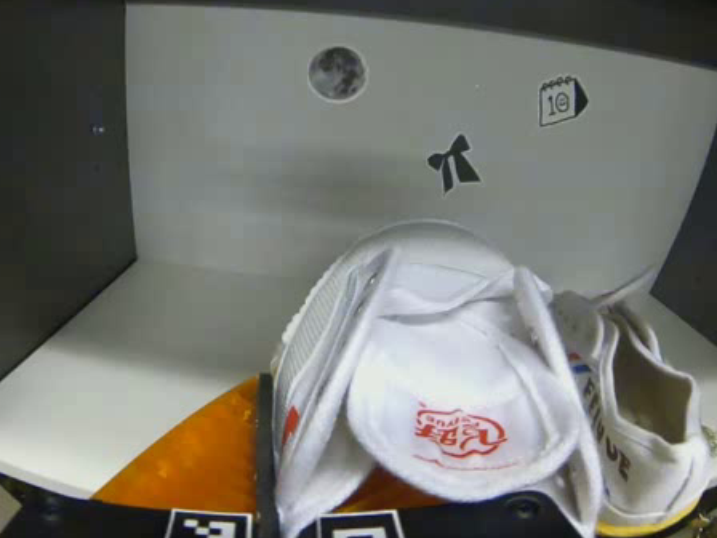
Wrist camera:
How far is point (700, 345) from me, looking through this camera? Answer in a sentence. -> Relative to the camera, point (700, 345) sits at a depth of 13.0 in.
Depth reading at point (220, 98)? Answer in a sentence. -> Along the camera's viewing axis, point (220, 98) is 12.2 in out.
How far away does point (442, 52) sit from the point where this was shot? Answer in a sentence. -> Measured from the camera, point (442, 52) is 11.3 in away.
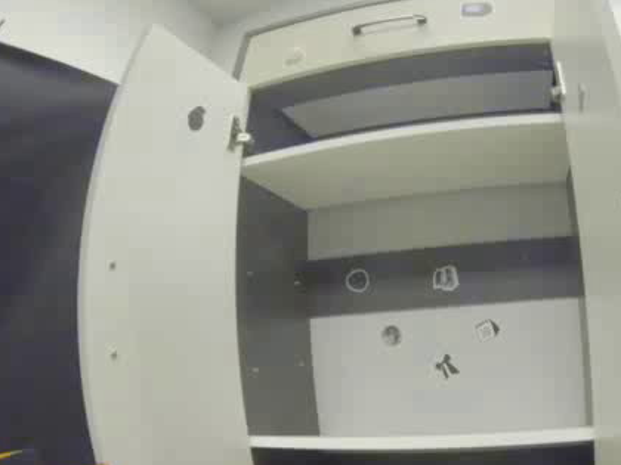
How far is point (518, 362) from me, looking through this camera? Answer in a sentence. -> Relative to the camera, point (518, 362) sits at a depth of 27.7 in.
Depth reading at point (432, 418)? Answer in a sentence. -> Along the camera's viewing axis, point (432, 418) is 29.2 in out.
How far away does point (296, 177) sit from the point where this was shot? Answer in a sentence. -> Measured from the camera, point (296, 177) is 31.5 in away.
